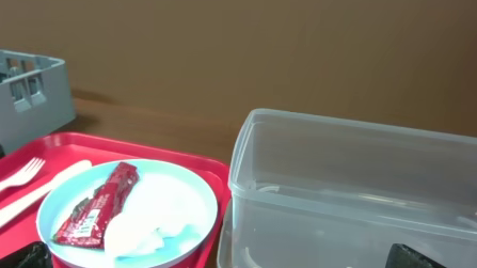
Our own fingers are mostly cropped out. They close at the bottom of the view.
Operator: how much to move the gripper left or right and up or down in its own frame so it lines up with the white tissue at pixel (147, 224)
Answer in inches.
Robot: Left 2.9 inches, then down 6.2 inches.
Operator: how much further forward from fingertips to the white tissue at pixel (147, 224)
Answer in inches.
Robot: 8.1 inches.
